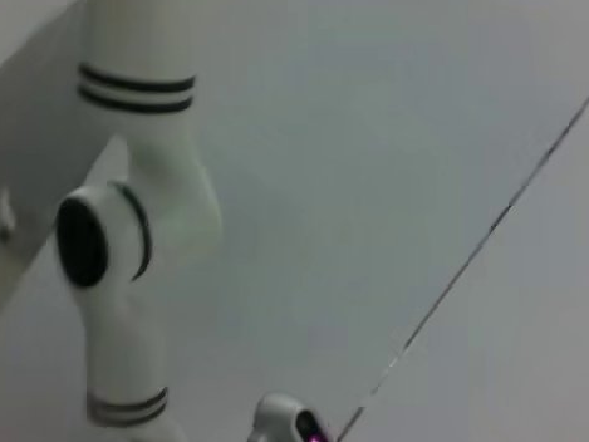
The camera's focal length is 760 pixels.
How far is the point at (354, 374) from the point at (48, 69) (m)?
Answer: 3.07
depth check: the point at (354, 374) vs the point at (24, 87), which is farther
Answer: point at (24, 87)
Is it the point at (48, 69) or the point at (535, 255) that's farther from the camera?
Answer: point at (48, 69)
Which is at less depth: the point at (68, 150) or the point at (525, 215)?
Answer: point at (525, 215)
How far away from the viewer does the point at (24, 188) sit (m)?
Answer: 4.19
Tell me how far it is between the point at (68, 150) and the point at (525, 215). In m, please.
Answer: 3.91
